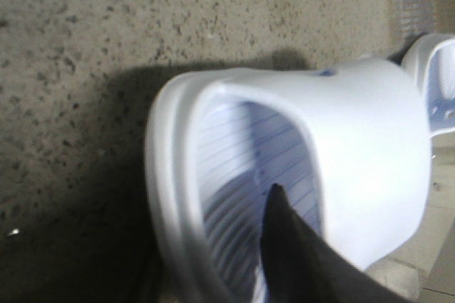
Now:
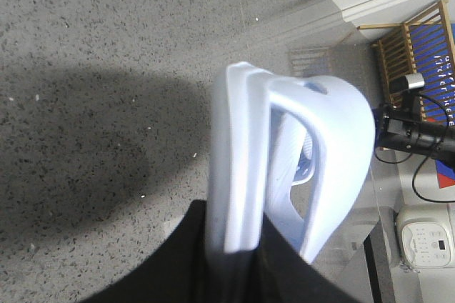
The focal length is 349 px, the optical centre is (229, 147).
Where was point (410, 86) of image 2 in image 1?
out of view
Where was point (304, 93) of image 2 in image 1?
moved
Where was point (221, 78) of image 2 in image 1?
moved
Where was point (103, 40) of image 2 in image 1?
out of view
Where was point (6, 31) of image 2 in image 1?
out of view
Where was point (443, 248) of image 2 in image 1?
out of view
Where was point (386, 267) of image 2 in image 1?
out of view
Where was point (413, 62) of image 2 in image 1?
out of view
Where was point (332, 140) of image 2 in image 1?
moved
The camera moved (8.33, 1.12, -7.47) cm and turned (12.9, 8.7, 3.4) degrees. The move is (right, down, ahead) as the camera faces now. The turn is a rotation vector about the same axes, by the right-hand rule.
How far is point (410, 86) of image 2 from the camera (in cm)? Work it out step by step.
Same point in image 1: out of view, so can't triangulate
Estimated depth ≈ 56.8 cm
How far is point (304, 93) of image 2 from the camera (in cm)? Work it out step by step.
Same point in image 1: it moved, so can't triangulate
Estimated depth ≈ 13.5 cm
